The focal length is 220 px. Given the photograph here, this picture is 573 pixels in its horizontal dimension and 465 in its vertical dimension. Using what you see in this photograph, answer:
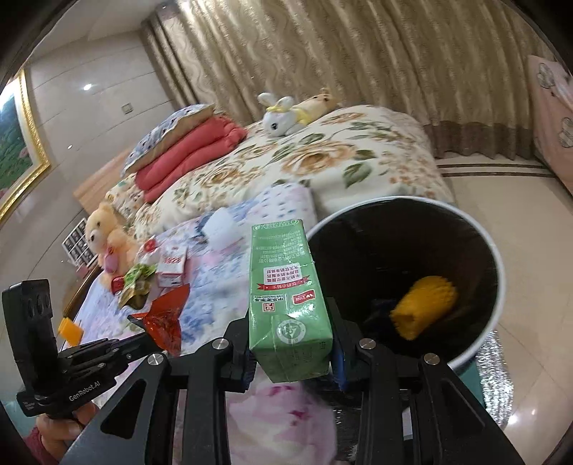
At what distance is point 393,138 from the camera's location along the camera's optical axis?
1.560 feet

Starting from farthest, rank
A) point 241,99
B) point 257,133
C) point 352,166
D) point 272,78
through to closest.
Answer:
point 241,99 > point 272,78 > point 257,133 > point 352,166

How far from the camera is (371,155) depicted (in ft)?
1.325

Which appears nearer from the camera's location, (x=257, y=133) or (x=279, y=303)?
(x=279, y=303)

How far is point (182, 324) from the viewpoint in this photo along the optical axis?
0.262m

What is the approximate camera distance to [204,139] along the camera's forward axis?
85.6 centimetres

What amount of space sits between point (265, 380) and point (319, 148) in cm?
47.5

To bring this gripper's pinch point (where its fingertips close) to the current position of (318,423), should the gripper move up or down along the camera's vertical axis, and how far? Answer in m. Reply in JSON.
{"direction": "down", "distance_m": 0.116}

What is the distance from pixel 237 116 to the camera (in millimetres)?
1477

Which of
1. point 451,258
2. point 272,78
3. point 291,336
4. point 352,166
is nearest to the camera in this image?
point 291,336

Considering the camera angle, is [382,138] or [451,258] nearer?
[451,258]

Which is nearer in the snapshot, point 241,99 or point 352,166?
point 352,166

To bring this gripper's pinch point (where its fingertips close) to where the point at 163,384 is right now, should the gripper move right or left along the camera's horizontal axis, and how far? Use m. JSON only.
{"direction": "left", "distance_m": 0.044}

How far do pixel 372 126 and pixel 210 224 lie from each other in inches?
20.34

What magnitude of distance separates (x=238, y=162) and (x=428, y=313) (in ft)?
2.196

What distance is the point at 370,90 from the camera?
107.8 centimetres

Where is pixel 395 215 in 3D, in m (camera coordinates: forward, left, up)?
(0.235, -0.121, 0.036)

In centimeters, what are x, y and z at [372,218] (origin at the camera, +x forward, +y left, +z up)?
(24.6, -9.6, 3.2)

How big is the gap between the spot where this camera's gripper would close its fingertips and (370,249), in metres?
0.171

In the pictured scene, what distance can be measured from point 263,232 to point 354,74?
4.933ft

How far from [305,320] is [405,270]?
24.2 centimetres

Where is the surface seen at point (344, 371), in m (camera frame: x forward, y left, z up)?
(0.068, -0.019, -0.045)

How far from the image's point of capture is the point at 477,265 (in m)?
0.158

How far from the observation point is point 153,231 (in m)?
0.833

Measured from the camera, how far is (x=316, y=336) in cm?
7.7

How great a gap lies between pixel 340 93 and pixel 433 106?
0.617m

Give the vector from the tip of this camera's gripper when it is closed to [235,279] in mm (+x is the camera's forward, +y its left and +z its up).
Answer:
(153, 74, -8)
